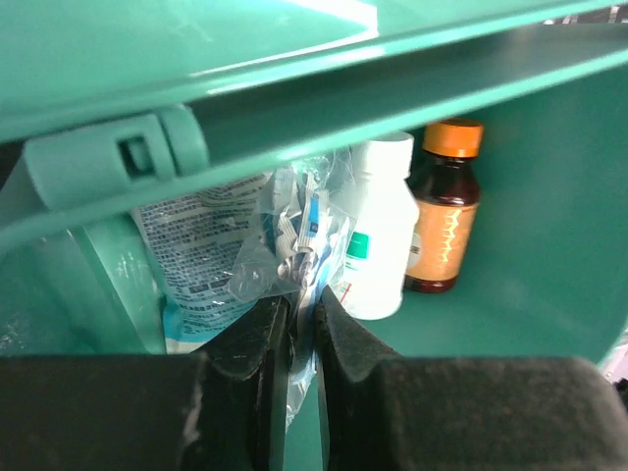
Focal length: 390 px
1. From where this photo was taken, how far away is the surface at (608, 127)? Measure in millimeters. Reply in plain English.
Seen from the camera, the surface at (608, 127) lies at a depth of 146 mm.
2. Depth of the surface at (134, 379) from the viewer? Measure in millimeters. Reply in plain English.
In this image, the depth of the surface at (134, 379) is roughly 32 mm.
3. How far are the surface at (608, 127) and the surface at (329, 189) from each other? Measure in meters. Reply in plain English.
A straight line from the surface at (608, 127) to the surface at (329, 189) would be 0.111 m long.
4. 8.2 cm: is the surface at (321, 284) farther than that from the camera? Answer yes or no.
Yes
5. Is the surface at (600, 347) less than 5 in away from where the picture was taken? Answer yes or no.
No
